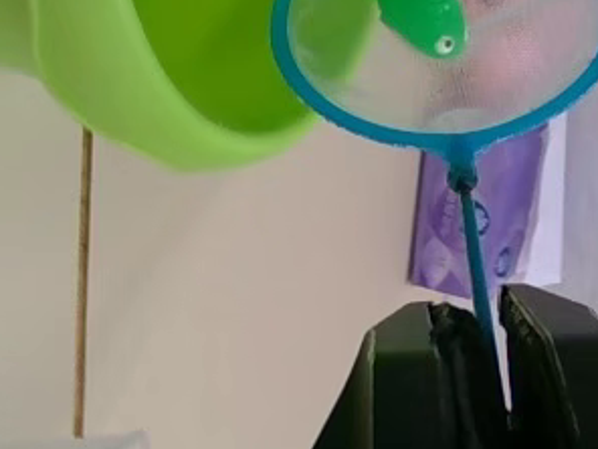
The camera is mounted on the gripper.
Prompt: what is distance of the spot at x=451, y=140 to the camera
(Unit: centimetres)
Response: 14.9 cm

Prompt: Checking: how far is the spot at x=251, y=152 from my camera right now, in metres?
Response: 0.164 m

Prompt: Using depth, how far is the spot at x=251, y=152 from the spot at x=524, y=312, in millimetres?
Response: 94 mm

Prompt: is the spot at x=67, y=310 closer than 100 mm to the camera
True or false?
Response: false

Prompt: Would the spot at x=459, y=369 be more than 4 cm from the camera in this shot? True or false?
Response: true

